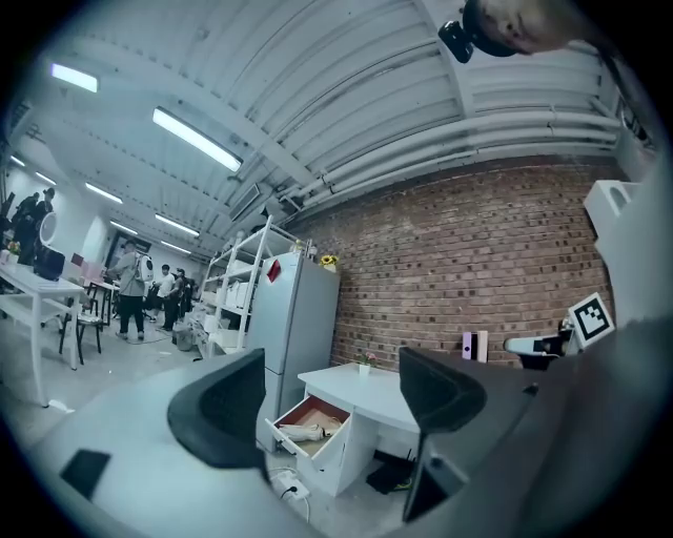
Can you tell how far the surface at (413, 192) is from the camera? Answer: 142 centimetres
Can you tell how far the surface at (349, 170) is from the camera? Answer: 149 centimetres
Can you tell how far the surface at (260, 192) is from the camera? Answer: 213 centimetres
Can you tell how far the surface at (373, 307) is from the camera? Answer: 132 centimetres
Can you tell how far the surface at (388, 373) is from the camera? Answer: 101 centimetres
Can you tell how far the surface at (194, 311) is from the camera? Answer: 266 centimetres
